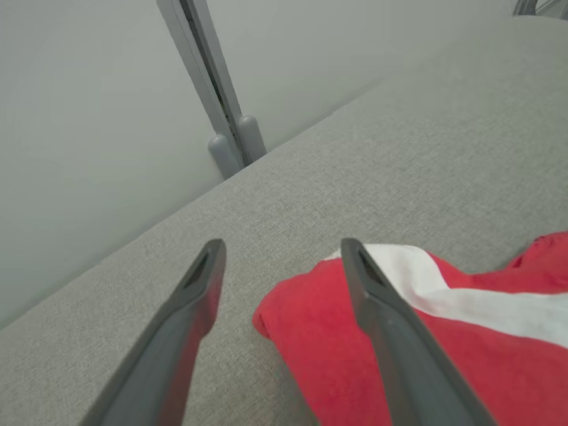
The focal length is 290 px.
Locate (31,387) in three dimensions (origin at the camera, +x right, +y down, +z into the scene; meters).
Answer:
(-0.188, 0.130, 0.203)

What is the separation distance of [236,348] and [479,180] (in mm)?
221

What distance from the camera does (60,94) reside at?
0.372 meters

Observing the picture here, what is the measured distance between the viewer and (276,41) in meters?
0.509

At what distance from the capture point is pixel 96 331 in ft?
0.723

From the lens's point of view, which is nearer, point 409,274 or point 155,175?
point 409,274

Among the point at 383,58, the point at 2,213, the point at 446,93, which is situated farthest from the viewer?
the point at 383,58

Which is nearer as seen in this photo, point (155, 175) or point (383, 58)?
point (155, 175)

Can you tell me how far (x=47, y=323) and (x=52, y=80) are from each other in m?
0.298

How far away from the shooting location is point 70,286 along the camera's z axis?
26.5cm

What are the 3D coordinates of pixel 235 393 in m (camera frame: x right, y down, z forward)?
(-0.029, 0.108, 0.167)

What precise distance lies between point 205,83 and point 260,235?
354 mm

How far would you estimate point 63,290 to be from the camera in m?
0.264

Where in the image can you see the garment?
[444, 343]

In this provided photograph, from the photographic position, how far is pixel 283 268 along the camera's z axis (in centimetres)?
21.3

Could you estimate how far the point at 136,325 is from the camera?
0.699 ft

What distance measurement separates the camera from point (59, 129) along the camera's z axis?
0.392m

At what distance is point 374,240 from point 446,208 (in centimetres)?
6.1
